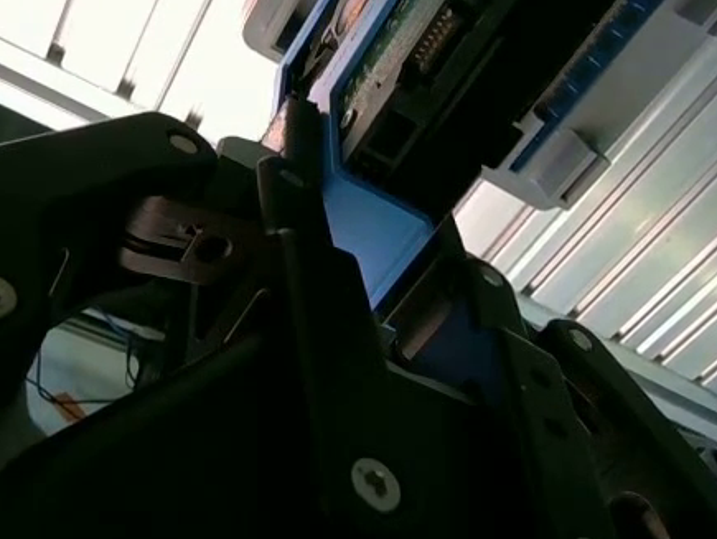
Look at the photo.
depth of pixel (200, 399)
Use inches. Leave out the unit.
2.9
Give me the range from the camera to pixel (612, 300). Use inches. Leave out the unit.
17.5
Camera-to-pixel (557, 399) range (inches)? Leave out the unit.
3.8
